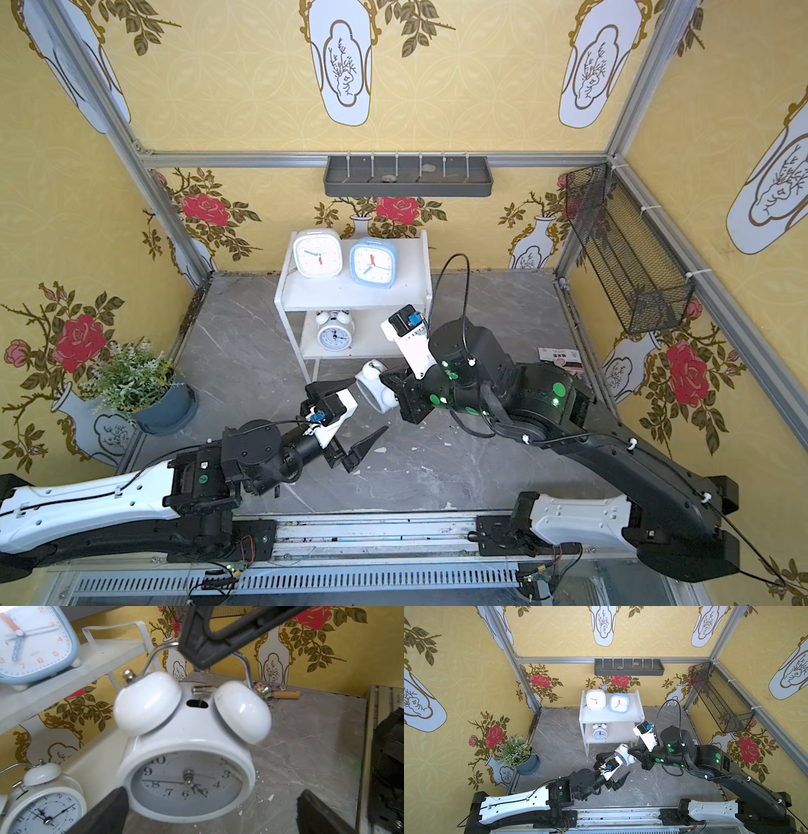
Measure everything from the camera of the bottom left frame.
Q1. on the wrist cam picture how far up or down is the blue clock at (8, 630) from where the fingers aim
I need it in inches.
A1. That's 2.5 in up, gripper frame.

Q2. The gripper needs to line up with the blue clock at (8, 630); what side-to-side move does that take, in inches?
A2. About 8.2 in left.

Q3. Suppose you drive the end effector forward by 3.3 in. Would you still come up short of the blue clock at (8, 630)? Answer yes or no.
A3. Yes.

